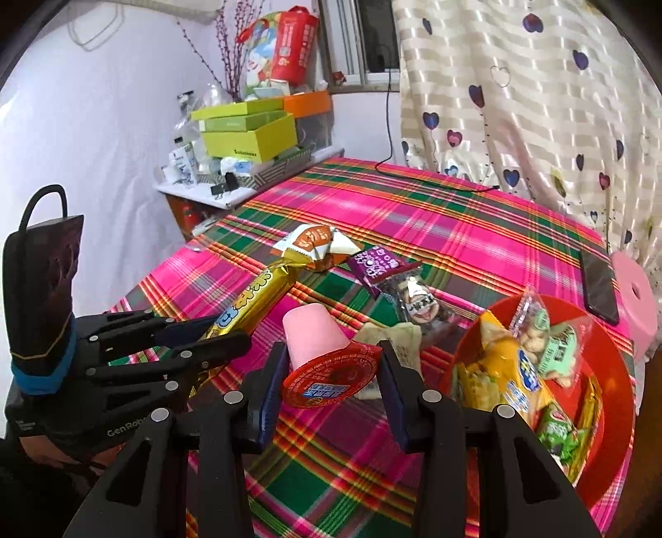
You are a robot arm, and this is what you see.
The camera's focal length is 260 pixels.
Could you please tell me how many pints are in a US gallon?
Eight pints
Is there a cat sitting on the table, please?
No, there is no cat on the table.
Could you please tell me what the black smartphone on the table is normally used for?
Calls, messages and apps
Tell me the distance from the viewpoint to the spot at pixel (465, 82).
Around 0.429 m.
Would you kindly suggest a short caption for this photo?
Snacks on a bright plaid tablecloth
